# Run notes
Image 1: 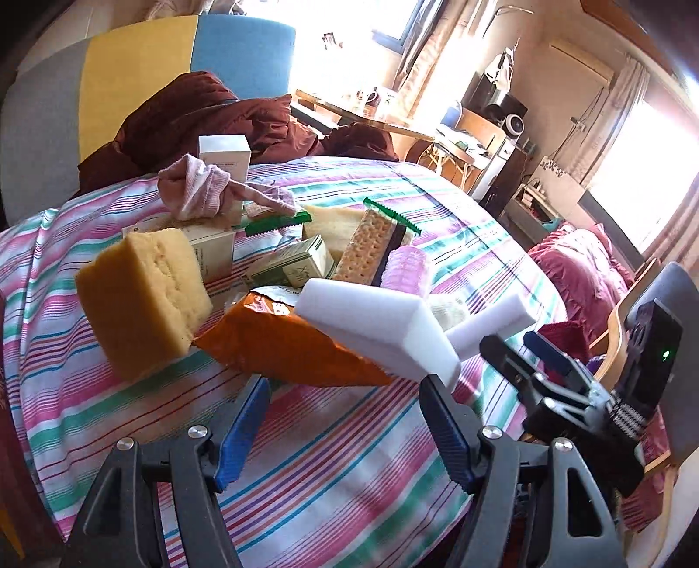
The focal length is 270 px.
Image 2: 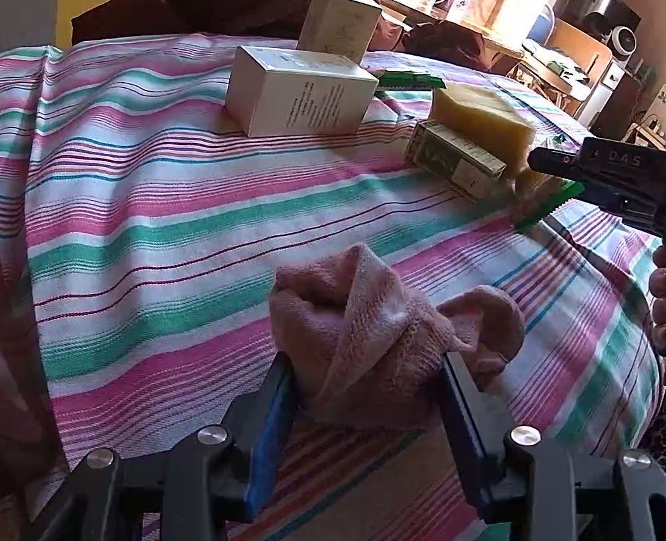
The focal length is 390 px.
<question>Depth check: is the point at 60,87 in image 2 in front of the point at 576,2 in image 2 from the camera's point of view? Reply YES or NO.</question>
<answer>YES.</answer>
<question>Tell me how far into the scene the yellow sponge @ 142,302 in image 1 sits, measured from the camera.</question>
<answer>4.2 inches.</answer>
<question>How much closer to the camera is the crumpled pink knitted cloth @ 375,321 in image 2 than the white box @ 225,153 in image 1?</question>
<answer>4.0 inches.</answer>
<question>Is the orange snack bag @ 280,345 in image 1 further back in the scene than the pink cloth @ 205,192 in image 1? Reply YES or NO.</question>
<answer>NO.</answer>
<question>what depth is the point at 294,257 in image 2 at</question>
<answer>7.1 inches.</answer>
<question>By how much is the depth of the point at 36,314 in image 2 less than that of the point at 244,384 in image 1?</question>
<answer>2.5 inches.</answer>
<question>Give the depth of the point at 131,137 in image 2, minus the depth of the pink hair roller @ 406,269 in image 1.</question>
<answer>1.6 inches.</answer>
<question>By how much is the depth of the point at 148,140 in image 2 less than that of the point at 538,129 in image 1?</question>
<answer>59.7 inches.</answer>
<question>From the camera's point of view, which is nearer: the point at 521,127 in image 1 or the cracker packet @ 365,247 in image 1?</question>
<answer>The cracker packet @ 365,247 in image 1.</answer>
